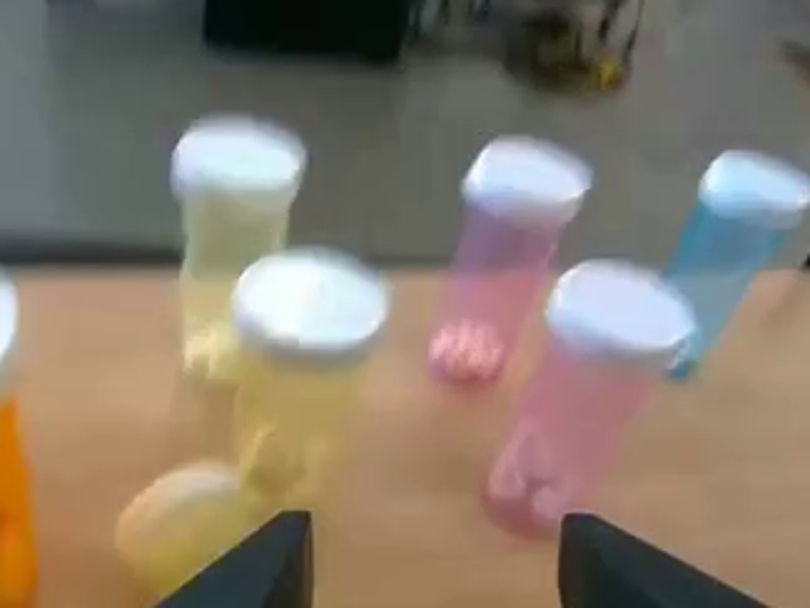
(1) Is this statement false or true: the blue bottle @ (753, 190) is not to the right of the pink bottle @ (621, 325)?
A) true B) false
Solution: B) false
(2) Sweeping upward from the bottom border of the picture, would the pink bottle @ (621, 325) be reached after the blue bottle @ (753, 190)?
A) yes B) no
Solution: B) no
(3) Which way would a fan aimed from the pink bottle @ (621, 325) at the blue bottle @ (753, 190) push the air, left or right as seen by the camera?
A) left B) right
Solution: B) right
